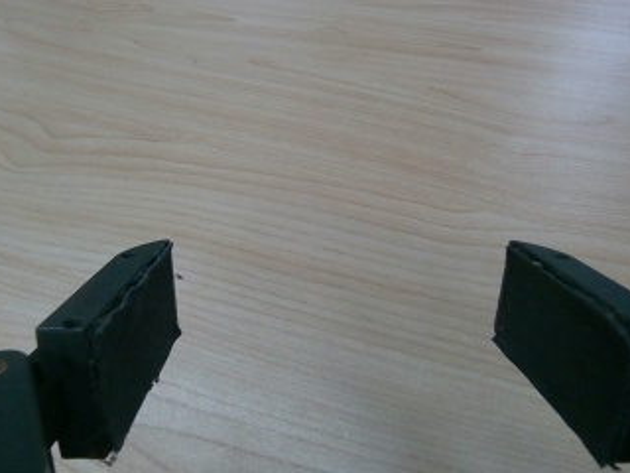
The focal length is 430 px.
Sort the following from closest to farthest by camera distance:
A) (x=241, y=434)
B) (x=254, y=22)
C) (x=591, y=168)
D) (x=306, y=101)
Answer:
(x=241, y=434), (x=591, y=168), (x=306, y=101), (x=254, y=22)

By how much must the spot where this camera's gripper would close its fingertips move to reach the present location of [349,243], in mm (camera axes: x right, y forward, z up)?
(10, 66, 4)

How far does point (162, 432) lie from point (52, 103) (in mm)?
211

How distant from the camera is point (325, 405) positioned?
136mm

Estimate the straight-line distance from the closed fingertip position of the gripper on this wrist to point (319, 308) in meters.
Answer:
0.050

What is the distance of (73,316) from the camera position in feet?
0.213

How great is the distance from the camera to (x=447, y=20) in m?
0.312

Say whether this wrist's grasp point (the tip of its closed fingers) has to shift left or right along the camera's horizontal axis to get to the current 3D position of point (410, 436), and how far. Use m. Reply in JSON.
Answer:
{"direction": "right", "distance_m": 0.024}

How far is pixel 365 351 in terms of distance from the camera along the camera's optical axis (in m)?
0.147

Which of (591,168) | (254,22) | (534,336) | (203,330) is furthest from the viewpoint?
(254,22)

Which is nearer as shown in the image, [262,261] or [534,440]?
[534,440]

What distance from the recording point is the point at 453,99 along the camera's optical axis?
246 mm

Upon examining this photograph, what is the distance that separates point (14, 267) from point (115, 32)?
0.210 metres

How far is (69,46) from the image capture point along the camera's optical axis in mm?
291

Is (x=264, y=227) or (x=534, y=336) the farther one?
(x=264, y=227)

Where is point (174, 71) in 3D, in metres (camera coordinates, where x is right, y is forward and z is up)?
(-0.089, 0.267, 0.104)

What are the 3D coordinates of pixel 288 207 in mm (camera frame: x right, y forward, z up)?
(-12, 191, 13)

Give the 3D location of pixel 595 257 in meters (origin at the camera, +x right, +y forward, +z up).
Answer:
(0.112, 0.174, -0.008)

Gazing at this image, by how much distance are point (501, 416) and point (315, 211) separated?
0.104 meters

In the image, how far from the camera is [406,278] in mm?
167

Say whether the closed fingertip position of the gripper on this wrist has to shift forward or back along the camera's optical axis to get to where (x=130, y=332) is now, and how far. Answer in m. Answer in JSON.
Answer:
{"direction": "back", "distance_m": 0.038}

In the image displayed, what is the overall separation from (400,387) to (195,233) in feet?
0.334

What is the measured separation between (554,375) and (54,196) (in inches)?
8.15

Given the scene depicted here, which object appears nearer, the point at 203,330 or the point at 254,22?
the point at 203,330

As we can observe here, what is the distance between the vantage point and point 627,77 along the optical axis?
0.859 feet

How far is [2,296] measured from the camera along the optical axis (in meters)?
0.160

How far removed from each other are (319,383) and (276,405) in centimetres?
1.6
